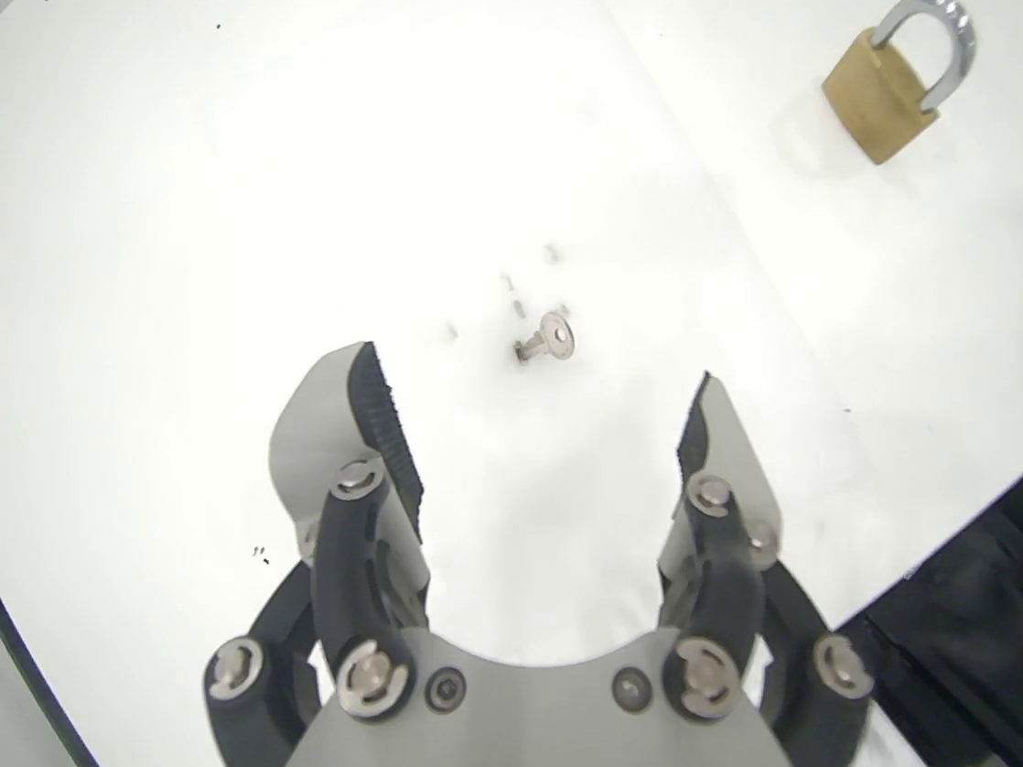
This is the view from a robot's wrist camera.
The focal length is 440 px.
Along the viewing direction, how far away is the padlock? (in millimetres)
Around 170 millimeters.
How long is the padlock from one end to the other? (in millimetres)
Around 59 millimeters.
